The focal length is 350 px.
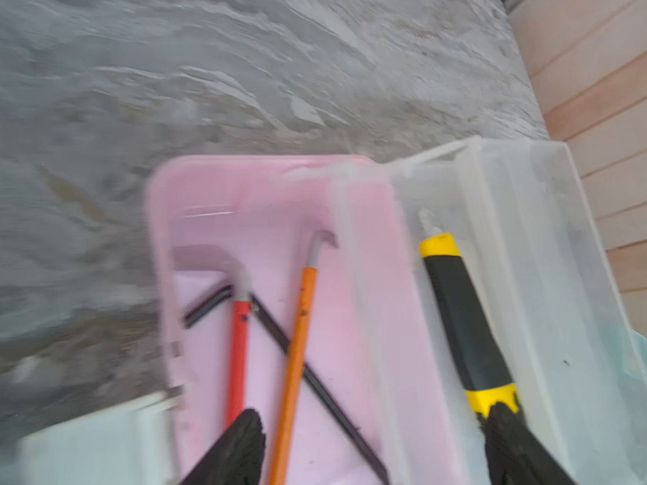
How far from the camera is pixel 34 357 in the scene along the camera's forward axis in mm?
220

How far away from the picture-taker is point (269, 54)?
32.7 cm

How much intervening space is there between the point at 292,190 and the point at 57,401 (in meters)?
0.18

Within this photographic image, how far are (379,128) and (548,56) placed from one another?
0.43 meters

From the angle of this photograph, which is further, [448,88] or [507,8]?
[507,8]

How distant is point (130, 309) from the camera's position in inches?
9.50

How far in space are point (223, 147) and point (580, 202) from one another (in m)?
0.29

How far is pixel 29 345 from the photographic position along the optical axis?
22.0cm

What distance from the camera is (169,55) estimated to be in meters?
0.29

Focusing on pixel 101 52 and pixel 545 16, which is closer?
pixel 101 52

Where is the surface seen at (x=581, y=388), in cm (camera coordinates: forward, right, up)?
(22.7, 18.3, -9.7)

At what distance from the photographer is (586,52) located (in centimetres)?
49.4

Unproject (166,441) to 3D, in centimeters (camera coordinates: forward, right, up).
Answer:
(17.6, -7.0, -8.5)

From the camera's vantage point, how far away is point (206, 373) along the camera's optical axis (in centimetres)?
24.5

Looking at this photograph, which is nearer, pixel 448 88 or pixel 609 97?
pixel 448 88

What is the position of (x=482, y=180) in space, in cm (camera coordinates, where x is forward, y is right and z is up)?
(20.6, 10.1, 3.6)

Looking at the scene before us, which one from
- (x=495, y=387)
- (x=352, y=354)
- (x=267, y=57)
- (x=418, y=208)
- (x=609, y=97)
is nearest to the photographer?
(x=495, y=387)

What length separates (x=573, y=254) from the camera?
257 mm

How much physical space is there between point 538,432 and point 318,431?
0.487ft

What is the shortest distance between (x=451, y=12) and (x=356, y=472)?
0.54 m

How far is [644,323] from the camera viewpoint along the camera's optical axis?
0.48m

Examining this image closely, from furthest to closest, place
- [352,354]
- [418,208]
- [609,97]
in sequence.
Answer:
[609,97] → [352,354] → [418,208]

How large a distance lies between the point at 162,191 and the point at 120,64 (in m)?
0.14
